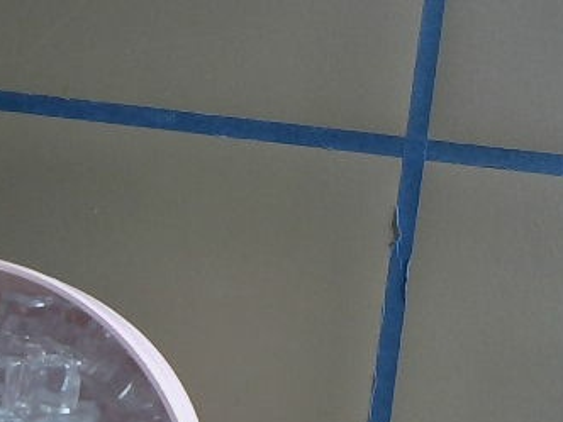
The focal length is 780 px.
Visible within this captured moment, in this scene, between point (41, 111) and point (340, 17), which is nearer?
point (340, 17)

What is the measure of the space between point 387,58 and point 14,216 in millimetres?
198

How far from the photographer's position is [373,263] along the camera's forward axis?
1.207 ft

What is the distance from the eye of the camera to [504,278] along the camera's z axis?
0.357 meters

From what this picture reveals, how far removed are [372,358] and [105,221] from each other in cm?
14.5

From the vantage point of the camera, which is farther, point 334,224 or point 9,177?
point 9,177

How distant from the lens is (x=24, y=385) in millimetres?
340

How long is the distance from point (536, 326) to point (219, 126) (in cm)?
17.8

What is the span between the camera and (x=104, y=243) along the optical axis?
1.287ft

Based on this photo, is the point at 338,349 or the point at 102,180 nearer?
the point at 338,349

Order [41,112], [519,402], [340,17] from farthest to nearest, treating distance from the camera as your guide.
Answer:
[41,112] > [340,17] > [519,402]

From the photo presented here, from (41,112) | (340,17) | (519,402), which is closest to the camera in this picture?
(519,402)

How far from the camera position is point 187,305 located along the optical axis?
15.07 inches

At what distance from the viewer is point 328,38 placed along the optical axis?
377mm

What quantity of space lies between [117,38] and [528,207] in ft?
0.708

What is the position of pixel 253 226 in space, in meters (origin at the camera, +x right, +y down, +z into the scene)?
(-0.013, 0.007, 0.379)

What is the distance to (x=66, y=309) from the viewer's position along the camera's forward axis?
33.9 centimetres

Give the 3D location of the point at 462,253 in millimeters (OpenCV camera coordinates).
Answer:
(84, 20, 361)

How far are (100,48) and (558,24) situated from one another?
0.222 m

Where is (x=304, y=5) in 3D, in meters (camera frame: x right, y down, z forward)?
(0.011, -0.100, 0.380)

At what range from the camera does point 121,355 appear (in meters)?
0.334

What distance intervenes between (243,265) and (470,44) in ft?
0.495

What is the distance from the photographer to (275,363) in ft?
1.226
